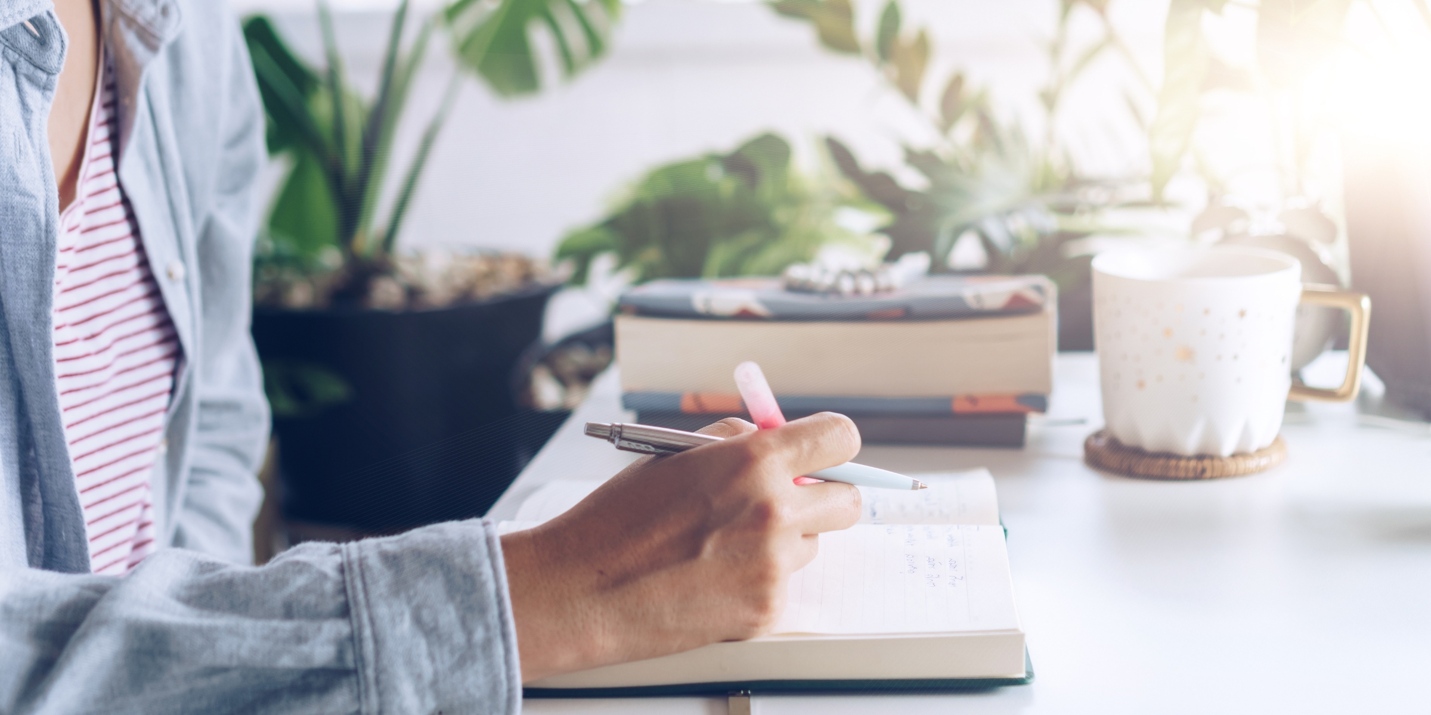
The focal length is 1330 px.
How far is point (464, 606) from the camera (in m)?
0.455
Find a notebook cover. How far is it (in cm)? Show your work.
Location: (798, 687)
Opposite edges: (523, 695), (1029, 678)
Span in pixels = √((1029 − 523)² + (695 − 678)²) = 506 px
Actual span ≈ 18.0 cm
Depth = focal length × actual span ÷ span in pixels = 1330 × 18.0 ÷ 506 = 47.3 cm
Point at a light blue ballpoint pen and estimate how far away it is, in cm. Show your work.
Location: (693, 440)
Opposite edges: (587, 428), (925, 485)
Span in pixels = √((925 − 587)² + (485 − 428)²) = 343 px
Actual span ≈ 13.1 cm
Depth = focal length × actual span ÷ span in pixels = 1330 × 13.1 ÷ 343 = 50.8 cm
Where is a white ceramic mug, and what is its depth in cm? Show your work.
Location: (1205, 345)
Opposite edges: (1099, 351), (1365, 336)
Span in pixels = √((1365 − 1099)² + (351 − 336)²) = 266 px
Actual span ≈ 12.6 cm
Depth = focal length × actual span ÷ span in pixels = 1330 × 12.6 ÷ 266 = 63.0 cm
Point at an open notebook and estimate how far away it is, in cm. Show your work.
Location: (855, 606)
Opposite edges: (528, 684), (1009, 581)
Span in pixels = √((1009 − 528)² + (684 − 581)²) = 492 px
Actual span ≈ 17.8 cm
Depth = focal length × actual span ÷ span in pixels = 1330 × 17.8 ÷ 492 = 48.1 cm
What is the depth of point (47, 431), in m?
0.613
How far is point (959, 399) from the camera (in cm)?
69.1
